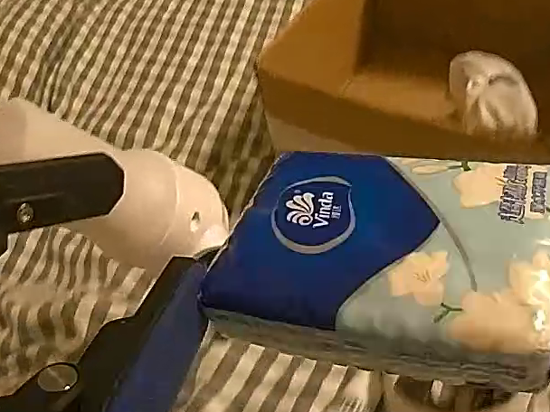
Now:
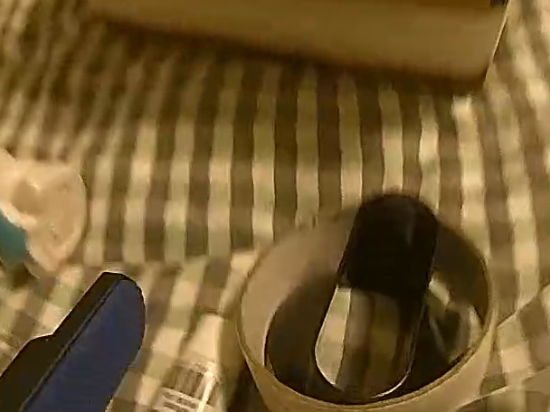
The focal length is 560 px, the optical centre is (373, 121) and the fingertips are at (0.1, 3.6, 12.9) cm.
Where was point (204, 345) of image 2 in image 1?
[357, 387]
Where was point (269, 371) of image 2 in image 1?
[397, 397]
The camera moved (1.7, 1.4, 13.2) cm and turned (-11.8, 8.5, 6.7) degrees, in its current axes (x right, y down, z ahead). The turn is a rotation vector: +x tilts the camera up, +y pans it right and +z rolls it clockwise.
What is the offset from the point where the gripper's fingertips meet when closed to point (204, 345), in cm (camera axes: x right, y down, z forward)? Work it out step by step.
In image 1: (357, 387)
Lens distortion: too large to triangulate
Estimated depth ≈ 16.5 cm
Right of the camera ≈ -5.4 cm
Down from the camera ≈ 7.3 cm
From the fingertips = (right, down, depth) - fingertips = (-5.4, 7.3, 16.5) - (0.1, 3.6, 12.9) = (-5.5, 3.7, 3.6) cm
Between the fingers? no
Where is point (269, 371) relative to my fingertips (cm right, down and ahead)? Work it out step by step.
In image 1: (397, 397)
Lens distortion: too large to triangulate
Estimated depth ≈ 14.1 cm
Right of the camera ≈ -2.9 cm
Down from the camera ≈ 6.9 cm
From the fingertips = (right, down, depth) - fingertips = (-2.9, 6.9, 14.1) - (0.1, 3.6, 12.9) = (-3.0, 3.3, 1.2) cm
Between the fingers? no
